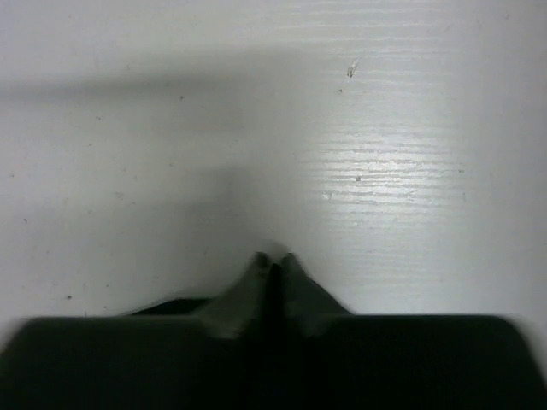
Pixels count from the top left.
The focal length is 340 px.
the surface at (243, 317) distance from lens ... 0.079 m
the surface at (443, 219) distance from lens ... 0.151 m
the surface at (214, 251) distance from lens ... 0.155 m
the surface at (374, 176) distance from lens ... 0.148 m
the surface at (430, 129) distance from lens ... 0.144 m
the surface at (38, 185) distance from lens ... 0.151 m
